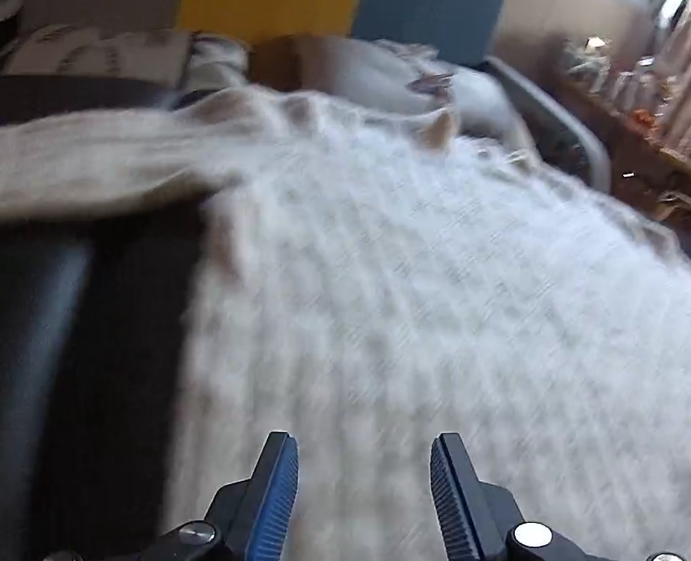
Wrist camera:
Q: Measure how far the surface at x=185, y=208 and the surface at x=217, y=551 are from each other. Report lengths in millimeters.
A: 182 millimeters
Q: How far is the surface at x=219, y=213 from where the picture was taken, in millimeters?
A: 210 millimeters
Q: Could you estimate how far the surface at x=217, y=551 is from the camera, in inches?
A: 2.8 inches
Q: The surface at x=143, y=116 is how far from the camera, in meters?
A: 0.294 meters
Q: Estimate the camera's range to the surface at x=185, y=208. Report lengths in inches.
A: 8.7 inches
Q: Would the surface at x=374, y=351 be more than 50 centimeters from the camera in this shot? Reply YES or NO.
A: NO
